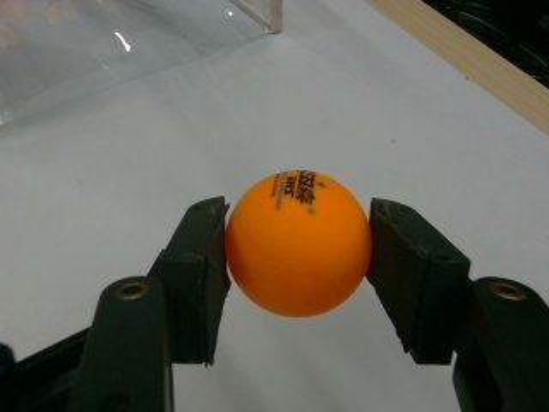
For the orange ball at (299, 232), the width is 0.033 m.
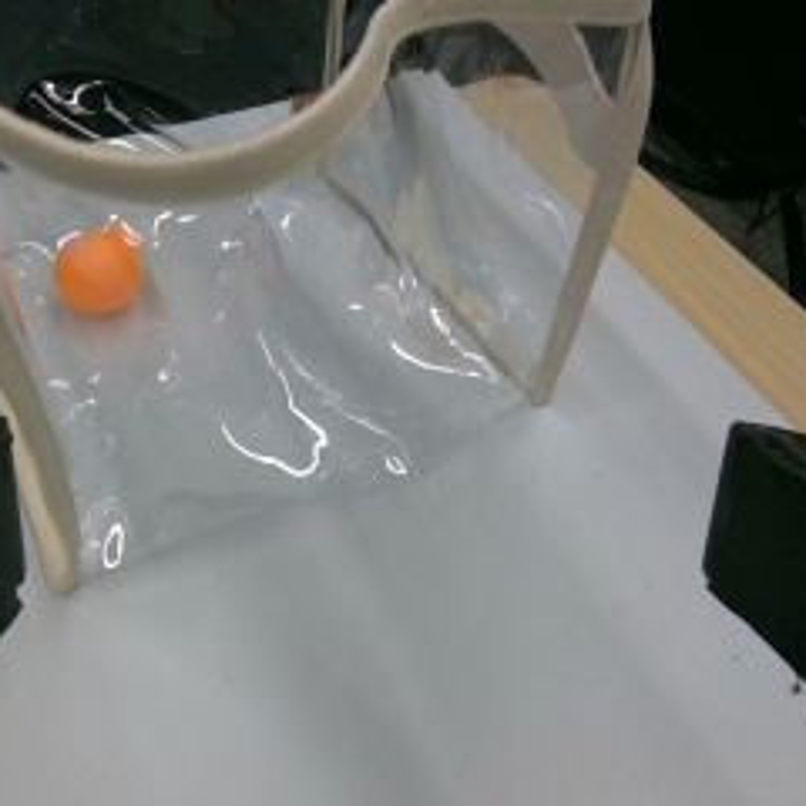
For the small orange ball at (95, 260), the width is 0.041 m.
